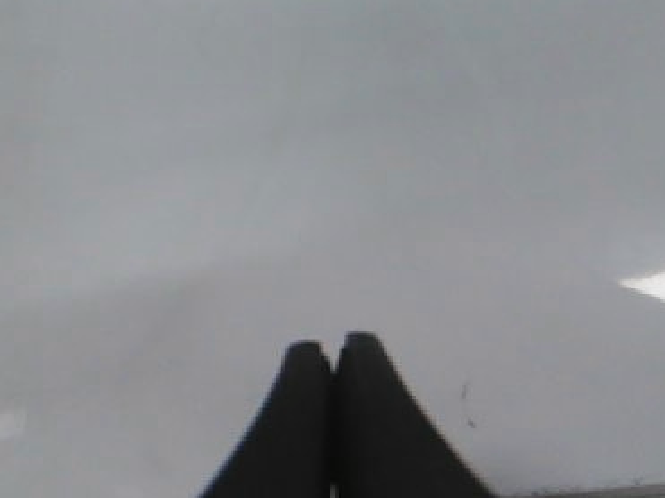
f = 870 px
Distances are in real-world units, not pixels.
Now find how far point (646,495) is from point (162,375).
about 11.4 cm

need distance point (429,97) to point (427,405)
about 7.1 cm

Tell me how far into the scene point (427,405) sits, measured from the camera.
about 20.5 cm

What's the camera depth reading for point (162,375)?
about 22.1 cm

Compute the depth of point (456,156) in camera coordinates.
about 20.2 cm

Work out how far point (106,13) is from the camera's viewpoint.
about 21.7 cm

